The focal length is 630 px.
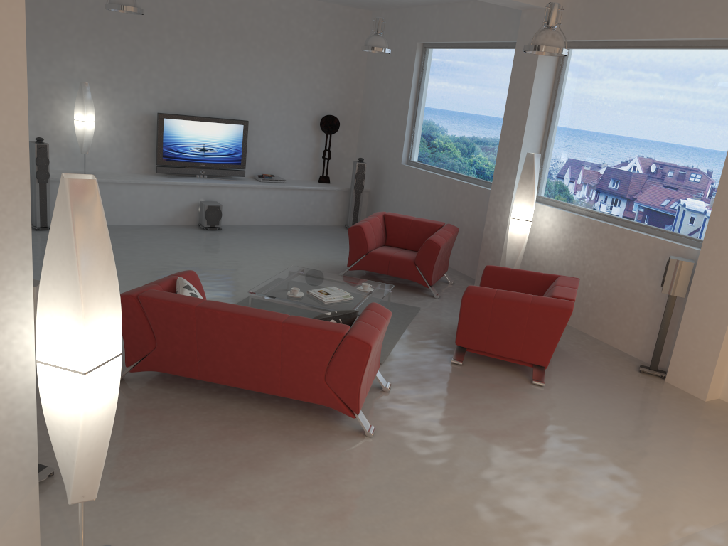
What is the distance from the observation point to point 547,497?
379cm

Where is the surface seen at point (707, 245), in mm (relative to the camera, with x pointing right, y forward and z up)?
(2921, 5369, 233)

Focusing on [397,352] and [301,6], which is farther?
[301,6]

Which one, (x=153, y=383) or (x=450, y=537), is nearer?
(x=450, y=537)

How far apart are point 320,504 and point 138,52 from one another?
7.62 m

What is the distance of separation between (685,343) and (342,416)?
3220mm

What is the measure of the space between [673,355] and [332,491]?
365 cm

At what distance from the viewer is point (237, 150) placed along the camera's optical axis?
9813 millimetres

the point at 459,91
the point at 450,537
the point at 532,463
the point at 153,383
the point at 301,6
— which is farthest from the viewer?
the point at 301,6

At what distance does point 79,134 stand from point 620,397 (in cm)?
748

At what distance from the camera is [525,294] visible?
5390mm

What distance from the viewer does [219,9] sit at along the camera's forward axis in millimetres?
9302

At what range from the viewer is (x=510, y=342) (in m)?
5.45

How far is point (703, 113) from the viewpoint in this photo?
5697 mm

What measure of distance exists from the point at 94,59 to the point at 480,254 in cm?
591

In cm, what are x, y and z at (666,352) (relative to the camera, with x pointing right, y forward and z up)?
(286, 596, -75)

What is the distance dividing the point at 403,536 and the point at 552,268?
4.55m

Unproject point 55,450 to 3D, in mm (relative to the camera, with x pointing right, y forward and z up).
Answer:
(-1275, 2603, -732)

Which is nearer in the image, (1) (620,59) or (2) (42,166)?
(1) (620,59)

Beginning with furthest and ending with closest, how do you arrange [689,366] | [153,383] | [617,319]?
[617,319]
[689,366]
[153,383]

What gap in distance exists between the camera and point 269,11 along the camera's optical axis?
9647 millimetres

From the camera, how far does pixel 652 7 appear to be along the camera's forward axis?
596cm

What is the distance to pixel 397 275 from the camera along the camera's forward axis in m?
7.43
